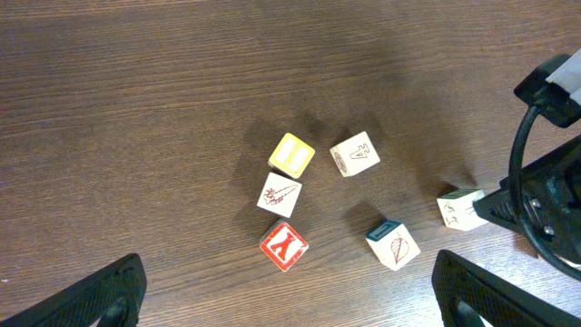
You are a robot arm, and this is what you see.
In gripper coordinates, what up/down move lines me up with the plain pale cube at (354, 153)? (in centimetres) Move the gripper 3.4 cm down.
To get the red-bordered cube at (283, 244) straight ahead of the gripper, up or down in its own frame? Move the gripper down.
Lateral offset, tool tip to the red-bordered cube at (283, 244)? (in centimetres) Just about 0.6 cm to the left.
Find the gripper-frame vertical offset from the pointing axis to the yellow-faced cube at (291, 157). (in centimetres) Go 3.4 cm down.
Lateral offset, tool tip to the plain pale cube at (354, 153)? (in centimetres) Just about 5.5 cm to the right.
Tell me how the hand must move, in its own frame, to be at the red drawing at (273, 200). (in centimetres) The gripper should go 1.5 cm to the left, 6.4 cm down and 13.8 cm forward.
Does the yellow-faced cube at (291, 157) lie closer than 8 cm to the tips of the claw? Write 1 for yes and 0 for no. 0
